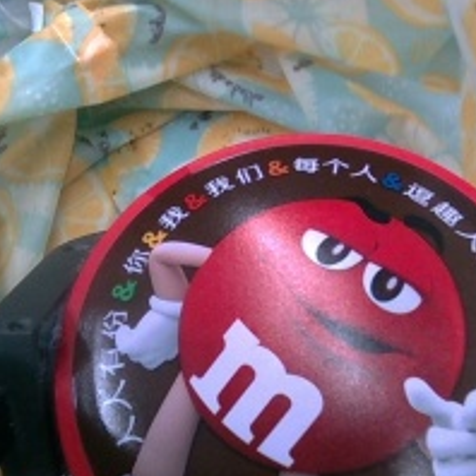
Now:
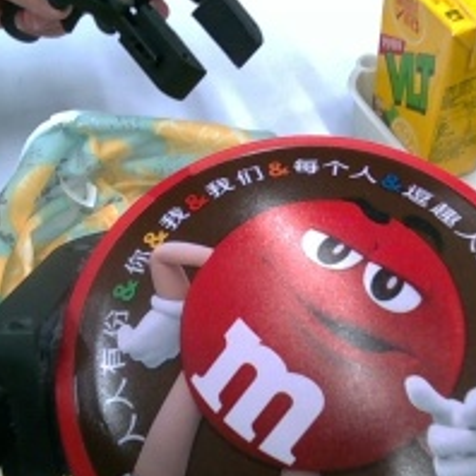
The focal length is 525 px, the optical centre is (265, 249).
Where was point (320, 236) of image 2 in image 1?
moved
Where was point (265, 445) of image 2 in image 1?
moved
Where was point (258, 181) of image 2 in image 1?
moved
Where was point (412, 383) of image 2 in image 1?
moved
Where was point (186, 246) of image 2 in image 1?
moved
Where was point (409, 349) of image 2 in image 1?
moved
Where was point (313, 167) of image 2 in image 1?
moved
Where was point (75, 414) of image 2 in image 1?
on the gripper
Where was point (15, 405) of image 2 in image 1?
on the gripper
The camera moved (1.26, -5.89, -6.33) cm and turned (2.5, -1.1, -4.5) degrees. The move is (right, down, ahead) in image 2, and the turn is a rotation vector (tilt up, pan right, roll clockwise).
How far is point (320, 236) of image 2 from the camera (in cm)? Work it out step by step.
Same point in image 1: it moved, so can't triangulate
Depth ≈ 7.8 cm
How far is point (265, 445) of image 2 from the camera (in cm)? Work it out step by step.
Same point in image 1: it moved, so can't triangulate
Depth ≈ 6.5 cm
